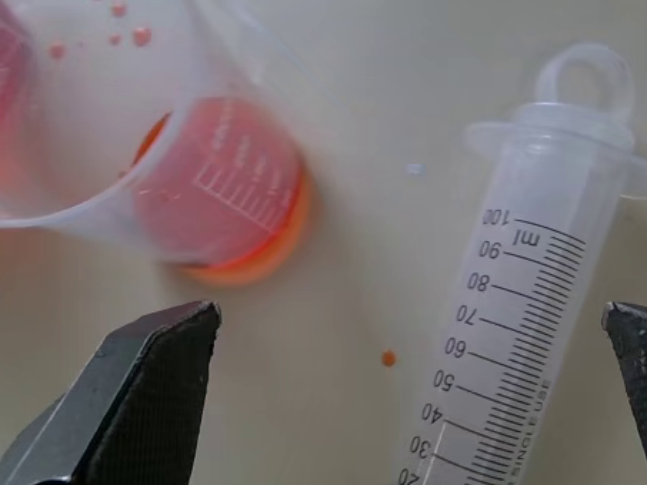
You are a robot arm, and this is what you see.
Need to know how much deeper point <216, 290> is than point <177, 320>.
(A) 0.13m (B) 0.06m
(A)
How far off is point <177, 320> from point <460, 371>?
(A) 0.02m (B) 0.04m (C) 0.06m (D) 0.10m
(D)
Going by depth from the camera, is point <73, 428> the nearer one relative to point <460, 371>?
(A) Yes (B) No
(A)
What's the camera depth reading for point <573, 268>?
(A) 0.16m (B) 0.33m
(A)
